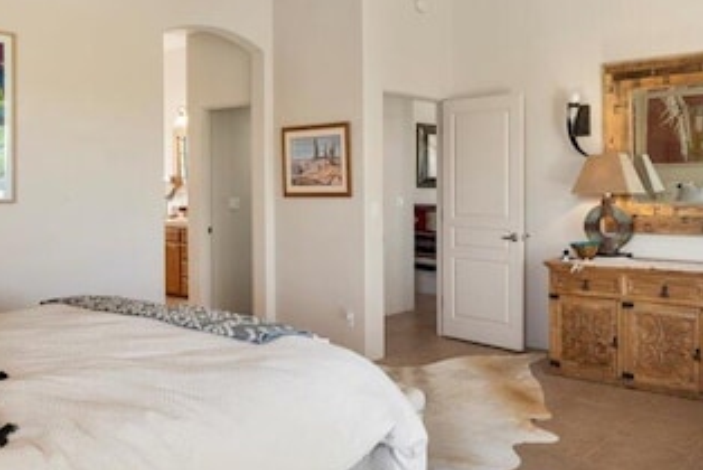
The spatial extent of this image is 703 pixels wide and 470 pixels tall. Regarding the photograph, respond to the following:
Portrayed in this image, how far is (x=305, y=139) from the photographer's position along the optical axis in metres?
5.21

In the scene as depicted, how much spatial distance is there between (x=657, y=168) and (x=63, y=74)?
4008mm

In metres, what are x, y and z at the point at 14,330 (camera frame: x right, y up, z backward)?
(-1.32, -0.36, -2.82)

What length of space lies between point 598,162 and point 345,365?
111 inches

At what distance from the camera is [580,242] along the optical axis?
15.7 ft

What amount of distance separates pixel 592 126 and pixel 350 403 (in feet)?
11.0

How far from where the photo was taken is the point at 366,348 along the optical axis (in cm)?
496

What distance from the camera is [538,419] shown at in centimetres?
376

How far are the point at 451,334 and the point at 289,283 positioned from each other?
4.73ft

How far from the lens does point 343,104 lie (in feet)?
16.1

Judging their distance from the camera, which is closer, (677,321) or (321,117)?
(677,321)

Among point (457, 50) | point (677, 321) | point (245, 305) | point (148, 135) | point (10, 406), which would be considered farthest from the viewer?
point (245, 305)

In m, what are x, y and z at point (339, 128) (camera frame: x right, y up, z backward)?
(-0.08, 0.82, -4.94)

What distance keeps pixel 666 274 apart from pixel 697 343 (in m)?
0.45

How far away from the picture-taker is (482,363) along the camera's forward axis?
4864mm

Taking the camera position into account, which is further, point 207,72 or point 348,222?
point 207,72

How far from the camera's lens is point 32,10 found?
408 cm

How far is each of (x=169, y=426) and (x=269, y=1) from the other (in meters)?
4.28

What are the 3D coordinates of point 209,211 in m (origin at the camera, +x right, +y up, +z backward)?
(-1.33, 0.25, -6.44)

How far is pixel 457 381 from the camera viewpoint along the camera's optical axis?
4.46 metres

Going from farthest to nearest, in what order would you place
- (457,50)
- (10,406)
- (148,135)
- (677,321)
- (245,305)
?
(245,305), (457,50), (148,135), (677,321), (10,406)

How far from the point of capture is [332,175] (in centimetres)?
504

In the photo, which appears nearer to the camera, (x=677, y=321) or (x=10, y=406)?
(x=10, y=406)
